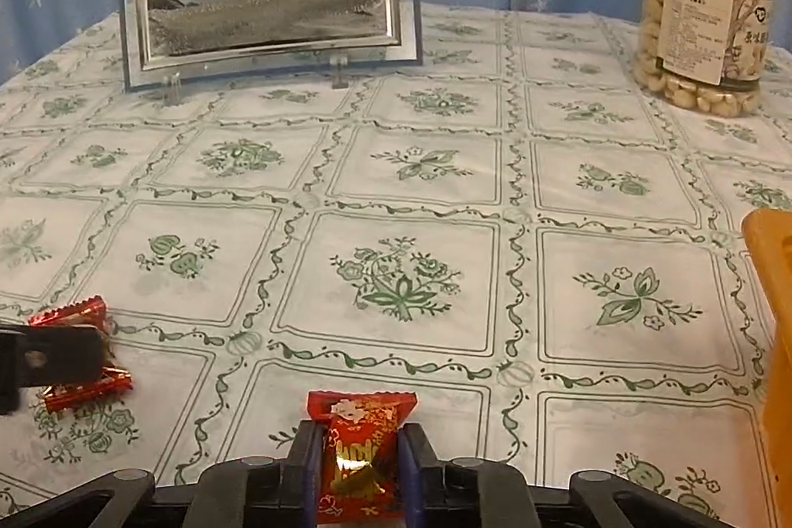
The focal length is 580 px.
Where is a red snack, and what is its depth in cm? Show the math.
Location: (362, 424)
Opposite edges: (361, 394), (361, 520)
Size in the image = 520 − 394 = 126 px
Real size ≈ 3.3 cm
Distance = focal length × real size / size in the image = 580 × 3.3 / 126 = 15.2 cm
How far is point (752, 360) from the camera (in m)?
0.184
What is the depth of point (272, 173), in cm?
29.7
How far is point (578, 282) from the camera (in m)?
0.223
